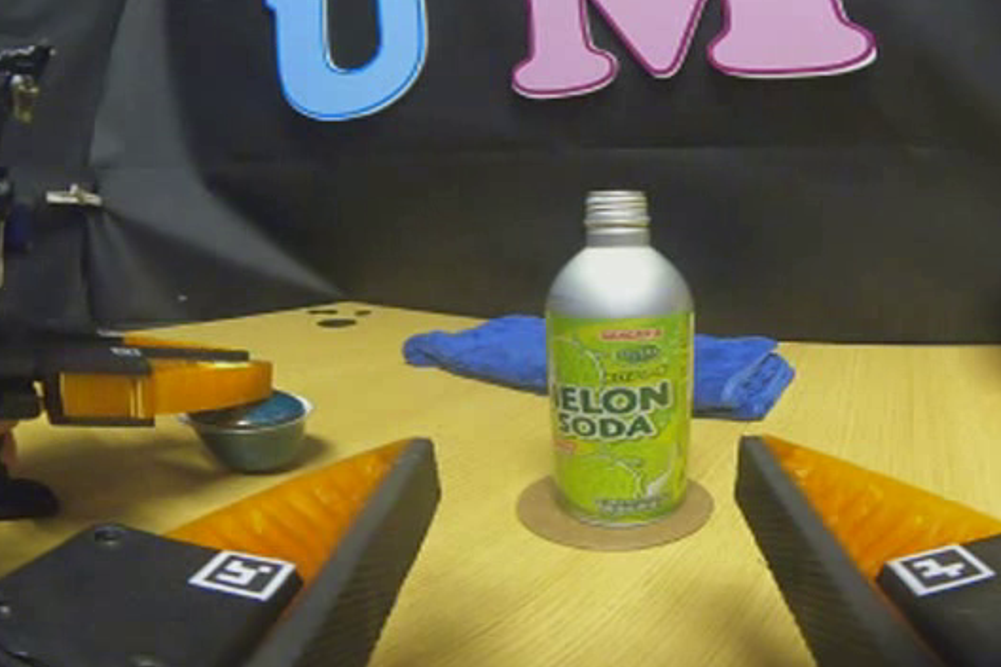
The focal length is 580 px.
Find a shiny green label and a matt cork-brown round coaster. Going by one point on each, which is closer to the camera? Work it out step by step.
Shiny green label: at (618, 360), depth ≈ 25.2 cm
Matt cork-brown round coaster: at (543, 512), depth ≈ 28.4 cm
Depths: 25.2 < 28.4
Answer: shiny green label
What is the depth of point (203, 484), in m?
0.274
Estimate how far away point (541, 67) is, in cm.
62.2
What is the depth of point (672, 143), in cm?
59.9
